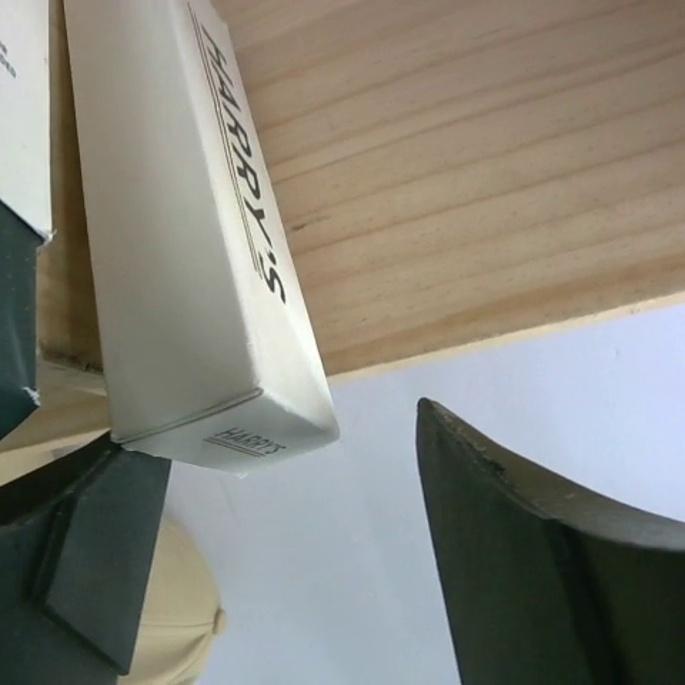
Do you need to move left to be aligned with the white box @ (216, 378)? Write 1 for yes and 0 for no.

1

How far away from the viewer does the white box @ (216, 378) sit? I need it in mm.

It's roughly 101 millimetres from the lens.

